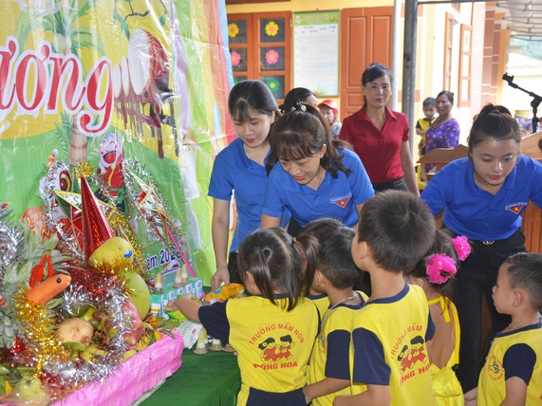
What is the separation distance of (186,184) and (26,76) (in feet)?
3.55

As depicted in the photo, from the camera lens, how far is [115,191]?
2.25m

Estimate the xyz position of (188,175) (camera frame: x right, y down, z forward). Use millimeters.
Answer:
(-407, -138, 2823)

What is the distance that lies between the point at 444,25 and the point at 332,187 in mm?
7385

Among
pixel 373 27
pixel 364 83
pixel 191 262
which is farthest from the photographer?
pixel 373 27

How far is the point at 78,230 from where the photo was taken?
1950 mm

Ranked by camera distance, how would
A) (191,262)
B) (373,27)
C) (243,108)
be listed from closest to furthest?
(243,108)
(191,262)
(373,27)

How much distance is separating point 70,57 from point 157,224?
74 cm

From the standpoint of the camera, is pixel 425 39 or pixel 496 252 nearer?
pixel 496 252

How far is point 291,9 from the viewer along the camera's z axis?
768 cm

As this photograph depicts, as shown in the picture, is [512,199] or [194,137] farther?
[194,137]

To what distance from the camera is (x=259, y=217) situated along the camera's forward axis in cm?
242

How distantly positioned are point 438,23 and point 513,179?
21.6 feet

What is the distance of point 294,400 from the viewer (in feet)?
5.48

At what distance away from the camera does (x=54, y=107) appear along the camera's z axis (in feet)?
6.47

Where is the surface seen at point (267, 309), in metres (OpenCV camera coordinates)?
(-0.01, 0.30, 1.63)

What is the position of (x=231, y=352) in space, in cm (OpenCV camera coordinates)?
(-13, 49, 188)

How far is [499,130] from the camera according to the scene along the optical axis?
2.13 metres

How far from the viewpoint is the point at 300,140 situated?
1955 mm

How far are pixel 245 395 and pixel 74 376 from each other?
55 cm

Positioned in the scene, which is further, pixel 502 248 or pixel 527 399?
pixel 502 248

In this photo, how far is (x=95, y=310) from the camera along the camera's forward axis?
155cm

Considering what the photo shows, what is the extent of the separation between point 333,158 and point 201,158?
3.35ft
